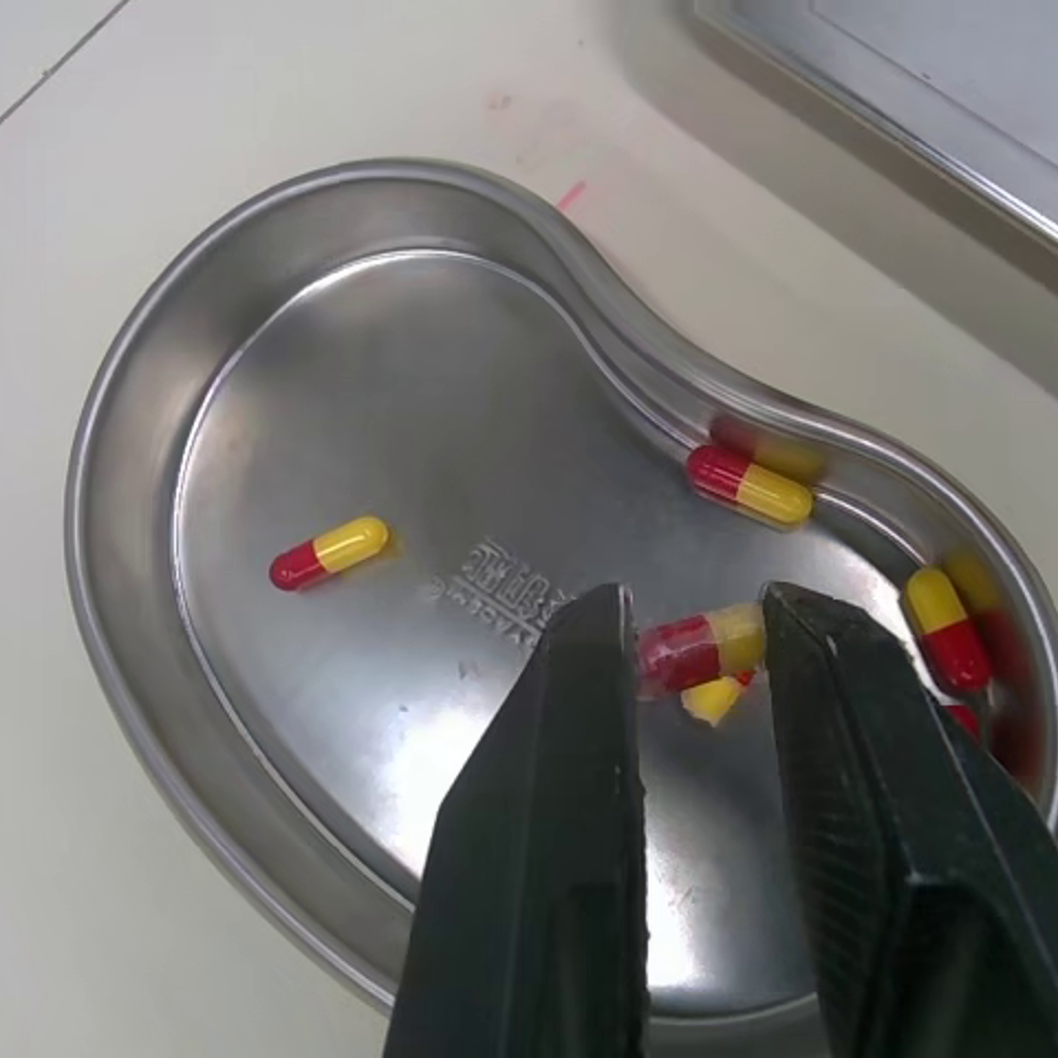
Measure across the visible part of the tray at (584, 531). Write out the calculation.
Physical size ~ 13.9 cm
Edge pixels: (91, 652), (909, 452)
Apparent size = sqrt((909 - 91)**2 + (652 - 452)**2) = 842 px
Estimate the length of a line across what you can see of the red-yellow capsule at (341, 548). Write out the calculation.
Physical size ~ 2.3 cm
Edge pixels: (272, 580), (386, 528)
Apparent size = sqrt((386 - 272)**2 + (580 - 528)**2) = 125 px
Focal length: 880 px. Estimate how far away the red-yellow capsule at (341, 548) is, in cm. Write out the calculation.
Depth = focal length * physical size / apparent size = 880 * 2.3 / 125 = 16.2 cm
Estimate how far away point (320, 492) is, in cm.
16.6
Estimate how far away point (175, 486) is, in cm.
16.9
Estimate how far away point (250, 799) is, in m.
0.151
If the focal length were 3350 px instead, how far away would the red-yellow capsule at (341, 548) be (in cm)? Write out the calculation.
Depth = focal length * physical size / apparent size = 3350 * 2.3 / 125 = 61.6 cm
